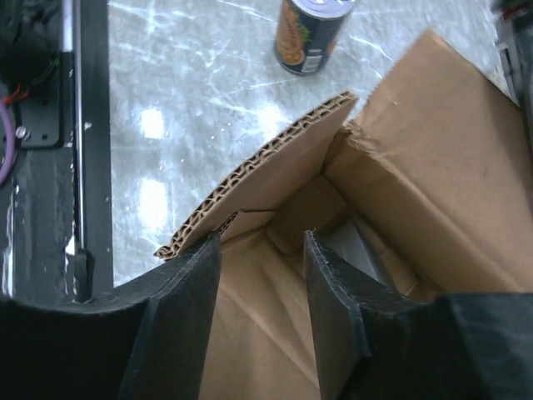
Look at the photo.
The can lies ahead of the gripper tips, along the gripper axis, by 25.5 centimetres.
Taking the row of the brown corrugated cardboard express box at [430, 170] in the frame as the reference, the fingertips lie below it.
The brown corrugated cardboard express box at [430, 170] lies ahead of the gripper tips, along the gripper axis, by 1.9 centimetres.
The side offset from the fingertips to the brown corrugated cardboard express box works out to 7.4 centimetres right.
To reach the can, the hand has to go right.
